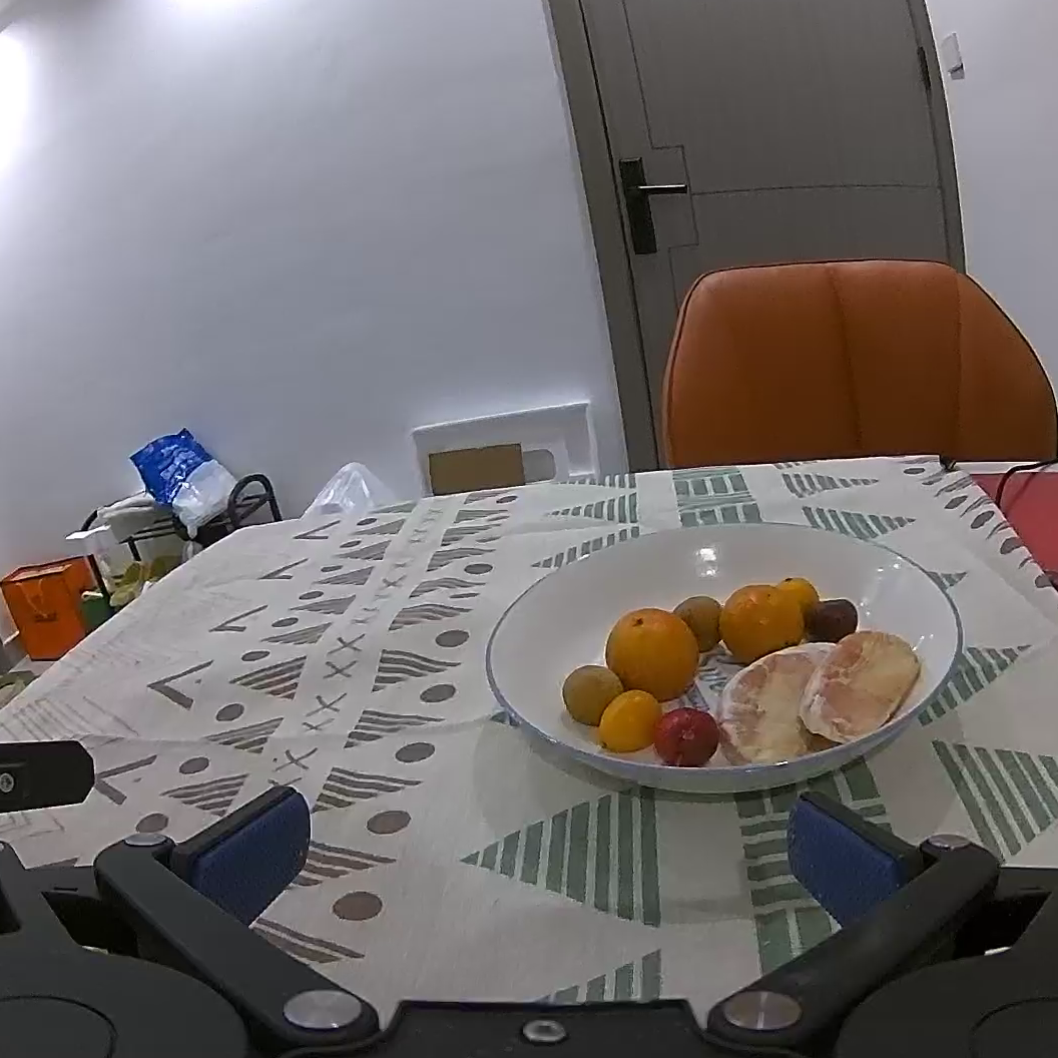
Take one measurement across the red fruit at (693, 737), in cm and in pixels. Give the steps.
Physical size ≈ 2.5 cm
Opposite edges: (654, 735), (719, 739)
Apparent size = sqrt((719 - 654)^2 + (739 - 735)^2) = 65 px
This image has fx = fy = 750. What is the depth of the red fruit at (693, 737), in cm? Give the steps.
Depth = focal length * physical size / apparent size = 750 * 2.5 / 65 = 28.8 cm
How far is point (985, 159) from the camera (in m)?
1.170
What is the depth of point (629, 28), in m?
1.328
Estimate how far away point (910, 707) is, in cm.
26.1
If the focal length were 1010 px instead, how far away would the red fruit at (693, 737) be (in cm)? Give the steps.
Depth = focal length * physical size / apparent size = 1010 * 2.5 / 65 = 38.8 cm
